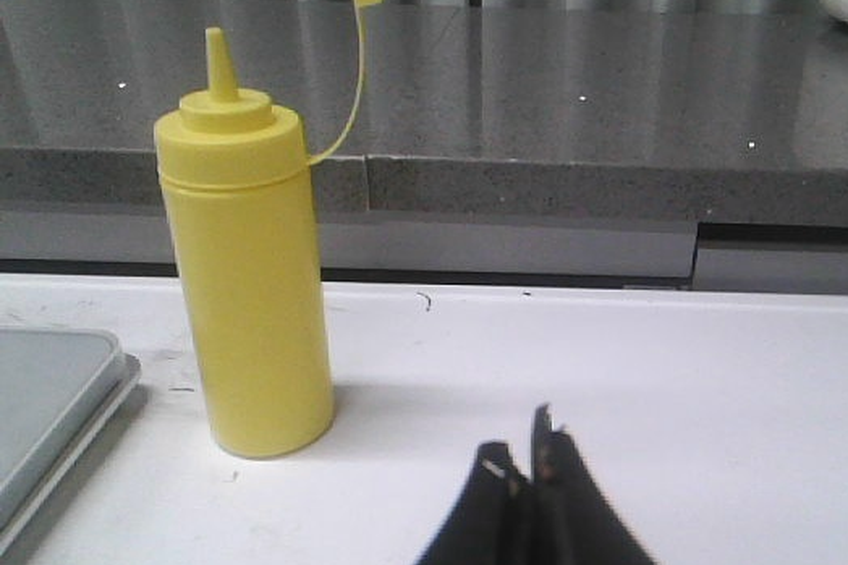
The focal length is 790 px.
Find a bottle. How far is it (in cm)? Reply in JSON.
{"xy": [235, 162], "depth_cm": 32.7}
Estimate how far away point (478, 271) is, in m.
0.57
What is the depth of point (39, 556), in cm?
34.0
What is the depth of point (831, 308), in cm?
54.6
